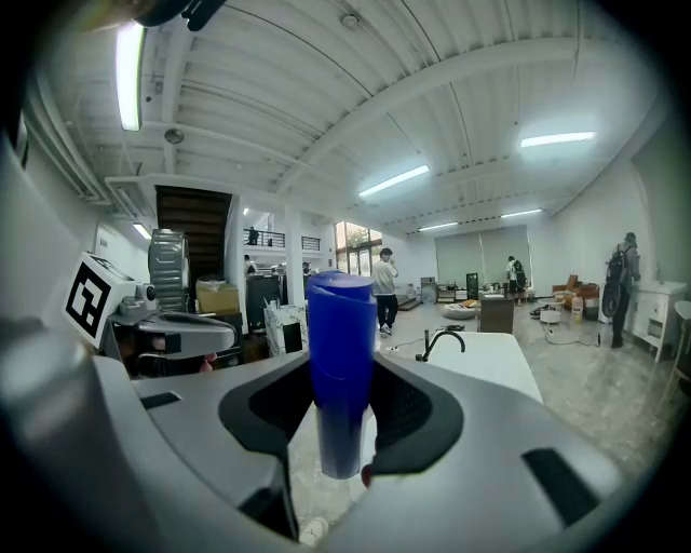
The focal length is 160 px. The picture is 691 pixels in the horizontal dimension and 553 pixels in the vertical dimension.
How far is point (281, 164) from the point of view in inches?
82.50

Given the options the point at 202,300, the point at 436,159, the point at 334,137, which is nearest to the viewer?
the point at 334,137

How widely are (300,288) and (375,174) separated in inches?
95.22

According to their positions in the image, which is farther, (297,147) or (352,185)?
(352,185)

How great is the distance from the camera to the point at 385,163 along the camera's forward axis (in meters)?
2.255

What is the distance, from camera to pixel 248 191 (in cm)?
230.5

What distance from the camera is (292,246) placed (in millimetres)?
2831

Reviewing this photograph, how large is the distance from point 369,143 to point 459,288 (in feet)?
18.213

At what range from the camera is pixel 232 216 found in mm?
2616

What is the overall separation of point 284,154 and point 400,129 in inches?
57.63

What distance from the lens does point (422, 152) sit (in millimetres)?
1948

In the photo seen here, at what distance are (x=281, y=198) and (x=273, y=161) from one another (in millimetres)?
788

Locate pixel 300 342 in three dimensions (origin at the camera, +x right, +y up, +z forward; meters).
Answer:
(-0.682, -1.029, 2.280)

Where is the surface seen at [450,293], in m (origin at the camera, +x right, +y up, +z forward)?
(3.865, -0.717, 5.441)

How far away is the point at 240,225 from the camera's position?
2349 millimetres

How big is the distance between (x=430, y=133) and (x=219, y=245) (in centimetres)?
440.0

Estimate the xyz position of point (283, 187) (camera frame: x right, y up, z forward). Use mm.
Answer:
(-1037, 1424, 2407)

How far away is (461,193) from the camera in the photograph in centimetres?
304.4

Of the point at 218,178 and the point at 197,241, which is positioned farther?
the point at 197,241

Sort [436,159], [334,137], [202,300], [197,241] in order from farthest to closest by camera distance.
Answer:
[197,241] → [436,159] → [202,300] → [334,137]

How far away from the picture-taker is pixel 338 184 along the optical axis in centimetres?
282.9

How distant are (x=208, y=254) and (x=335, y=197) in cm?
318.2

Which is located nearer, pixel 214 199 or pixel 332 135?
pixel 332 135
